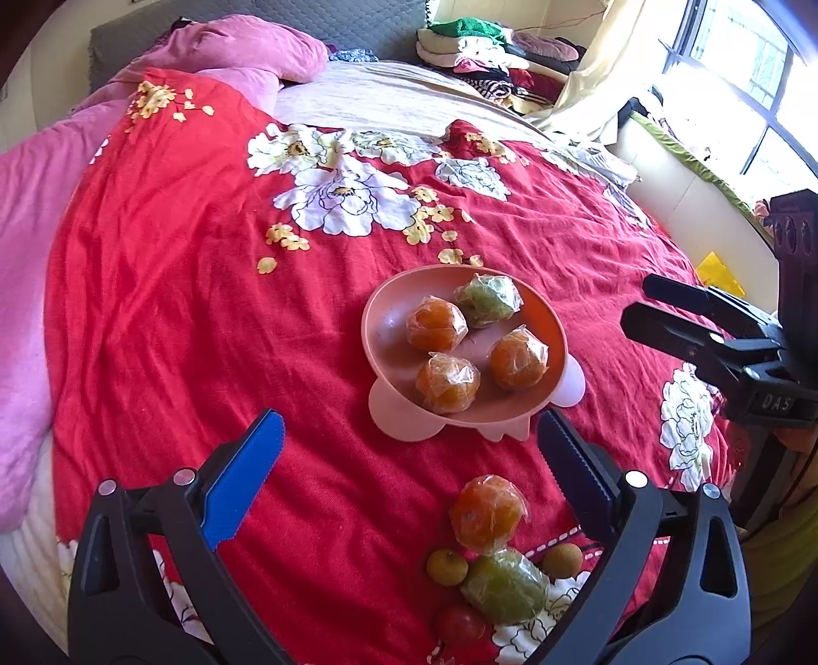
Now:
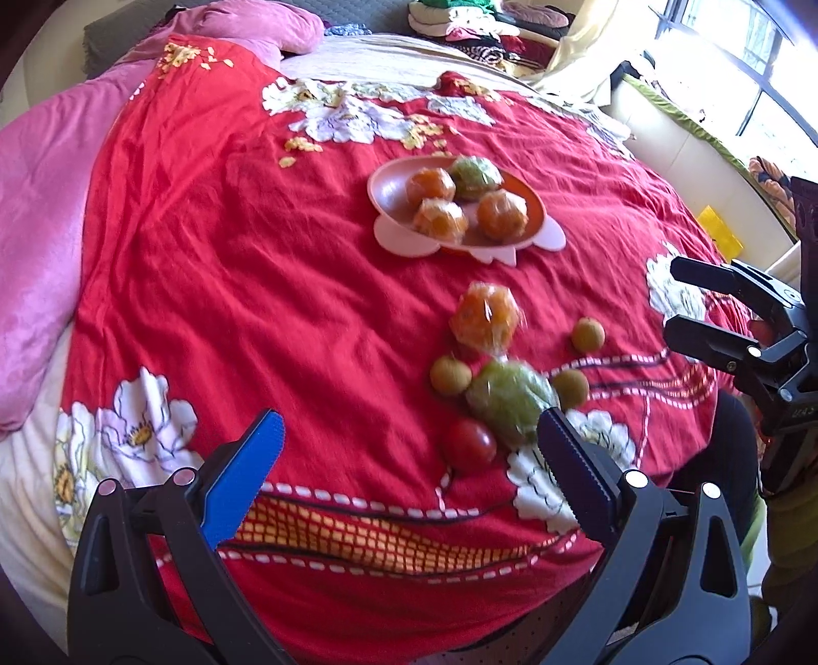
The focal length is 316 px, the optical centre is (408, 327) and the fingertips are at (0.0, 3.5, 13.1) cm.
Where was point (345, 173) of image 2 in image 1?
[335, 291]
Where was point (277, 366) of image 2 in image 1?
[270, 569]
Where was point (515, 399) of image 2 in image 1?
[507, 598]
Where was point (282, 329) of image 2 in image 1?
[272, 530]
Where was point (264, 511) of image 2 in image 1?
out of view
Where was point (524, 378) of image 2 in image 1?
[519, 580]
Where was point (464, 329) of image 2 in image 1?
[465, 532]
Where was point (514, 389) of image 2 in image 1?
[508, 590]
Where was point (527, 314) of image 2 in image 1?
[532, 487]
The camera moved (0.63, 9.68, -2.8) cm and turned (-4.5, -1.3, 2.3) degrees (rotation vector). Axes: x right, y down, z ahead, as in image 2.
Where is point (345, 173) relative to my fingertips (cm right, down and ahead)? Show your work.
Same point in image 1: (335, 291)
Lens distortion: too large to triangulate
Depth ≈ 25.8 cm
Right of the camera ≈ -5.7 cm
Down from the camera ≈ -14.0 cm
Offset = (right, down, depth) - fingertips = (-5.7, -14.0, 25.8) - (0.0, 3.5, 13.1) = (-5.7, -17.5, 12.7) cm
If I closed now, would that point be between the fingertips? no
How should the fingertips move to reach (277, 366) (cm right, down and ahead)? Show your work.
Same point in image 1: (270, 569)
Lens distortion: too large to triangulate
Depth ≈ 15.6 cm
Right of the camera ≈ -6.9 cm
Down from the camera ≈ 2.0 cm
Offset = (right, down, depth) - fingertips = (-6.9, 2.0, 15.6) - (0.0, 3.5, 13.1) = (-6.9, -1.5, 2.5) cm
If I closed now, would that point be between the fingertips? no
